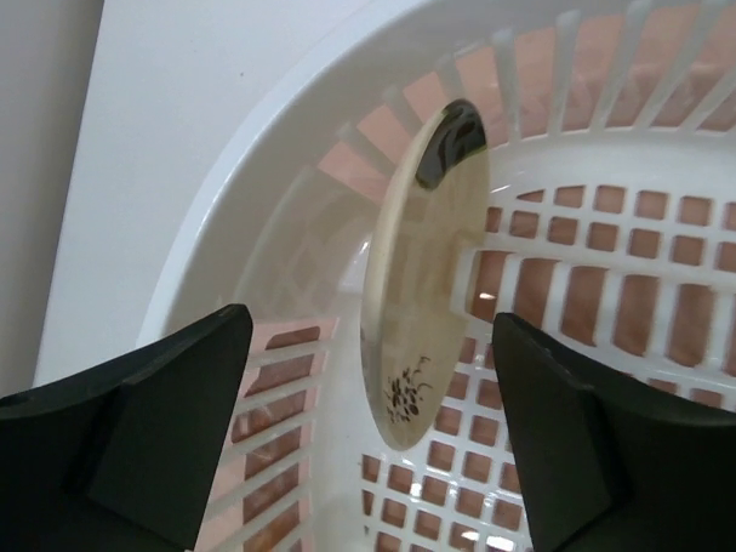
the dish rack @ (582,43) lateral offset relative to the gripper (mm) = 76 to the right
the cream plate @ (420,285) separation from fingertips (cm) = 5.6
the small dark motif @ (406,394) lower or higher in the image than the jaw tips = lower
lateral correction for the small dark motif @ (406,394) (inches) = 0.6 to the right
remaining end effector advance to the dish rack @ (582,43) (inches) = 3.5
